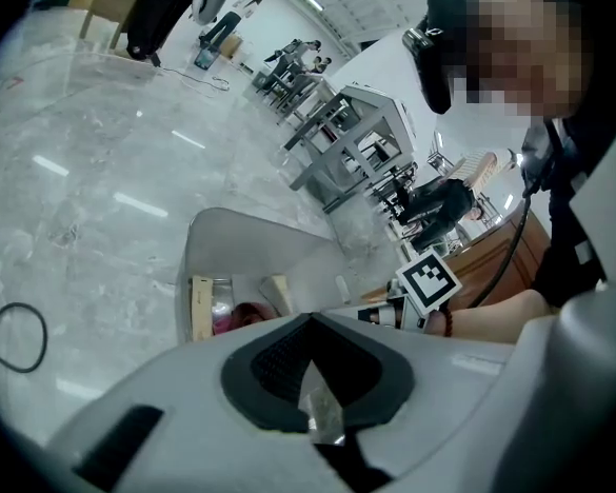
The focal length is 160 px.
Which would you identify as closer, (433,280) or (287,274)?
(433,280)

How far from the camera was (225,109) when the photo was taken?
2.735 ft

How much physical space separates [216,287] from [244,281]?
8.2 centimetres

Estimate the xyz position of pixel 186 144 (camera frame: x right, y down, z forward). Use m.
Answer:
(-0.484, -0.397, 0.466)

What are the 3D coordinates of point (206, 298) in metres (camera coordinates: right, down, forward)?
(-0.230, 0.122, 0.321)

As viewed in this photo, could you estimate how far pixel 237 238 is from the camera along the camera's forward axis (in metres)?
0.276

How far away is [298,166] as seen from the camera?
126.3 centimetres

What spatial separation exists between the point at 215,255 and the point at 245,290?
0.507ft

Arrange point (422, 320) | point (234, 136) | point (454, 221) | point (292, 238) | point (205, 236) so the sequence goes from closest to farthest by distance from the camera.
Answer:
point (422, 320), point (205, 236), point (292, 238), point (234, 136), point (454, 221)

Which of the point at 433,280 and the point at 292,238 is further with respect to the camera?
the point at 292,238

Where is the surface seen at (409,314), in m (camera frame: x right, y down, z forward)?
(0.122, 0.084, 0.168)

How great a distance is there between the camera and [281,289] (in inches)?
19.26

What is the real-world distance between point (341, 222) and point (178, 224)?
96.9 centimetres

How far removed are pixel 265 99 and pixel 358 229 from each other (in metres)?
2.720

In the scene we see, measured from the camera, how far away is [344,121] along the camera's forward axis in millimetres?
1941

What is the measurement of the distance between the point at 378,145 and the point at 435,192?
0.816m

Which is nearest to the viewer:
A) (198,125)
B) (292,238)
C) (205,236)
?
(205,236)

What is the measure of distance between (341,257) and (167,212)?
491 mm

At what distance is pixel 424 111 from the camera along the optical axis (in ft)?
8.457

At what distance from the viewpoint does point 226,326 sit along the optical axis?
311mm

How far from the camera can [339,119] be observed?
1.961 metres

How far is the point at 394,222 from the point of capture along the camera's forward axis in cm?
153.3

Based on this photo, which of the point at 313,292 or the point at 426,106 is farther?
the point at 426,106
